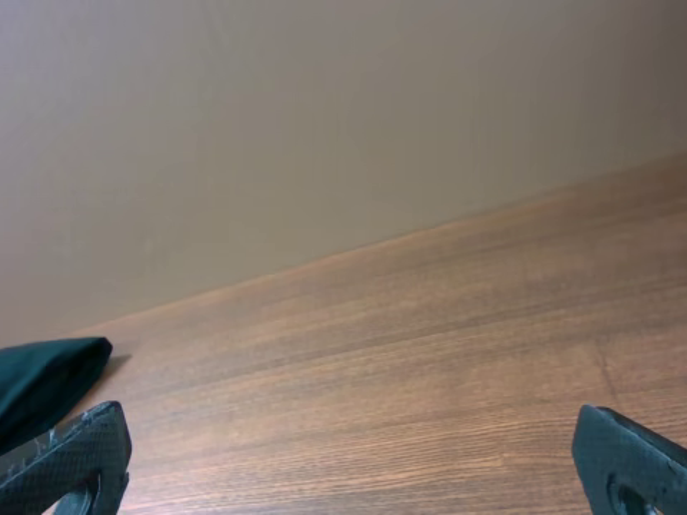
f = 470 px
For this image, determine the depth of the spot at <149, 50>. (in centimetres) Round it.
56 cm.
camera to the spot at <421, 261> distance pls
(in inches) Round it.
22 in.
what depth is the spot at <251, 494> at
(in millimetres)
340 mm.
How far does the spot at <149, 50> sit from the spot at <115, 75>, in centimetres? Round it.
6 cm.
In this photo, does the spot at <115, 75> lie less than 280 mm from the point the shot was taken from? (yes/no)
No.
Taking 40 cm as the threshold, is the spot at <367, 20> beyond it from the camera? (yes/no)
Yes.
